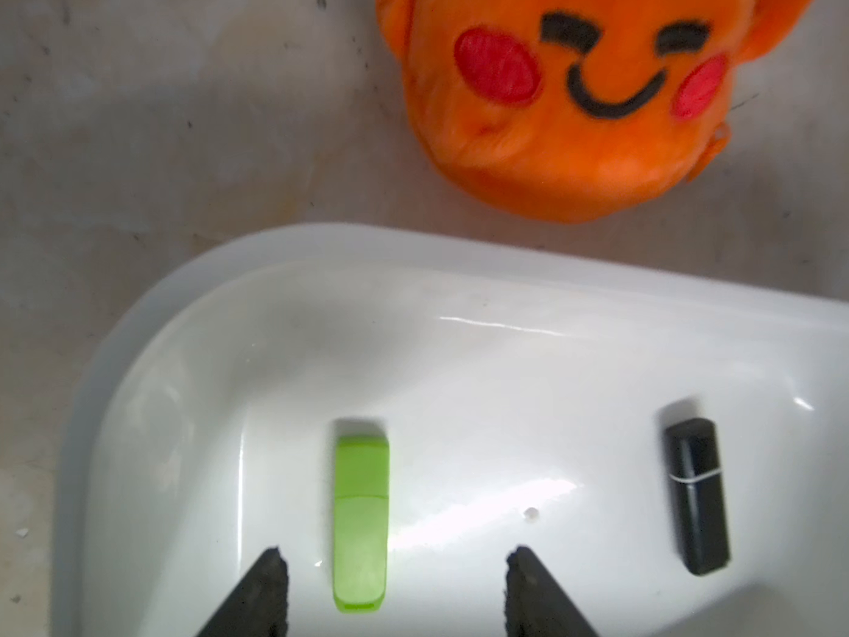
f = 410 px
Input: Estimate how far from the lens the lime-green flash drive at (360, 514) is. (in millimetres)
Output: 134 millimetres.
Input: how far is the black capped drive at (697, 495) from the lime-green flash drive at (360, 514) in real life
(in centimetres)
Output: 12 centimetres.
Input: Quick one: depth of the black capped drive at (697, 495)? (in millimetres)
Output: 146 millimetres.
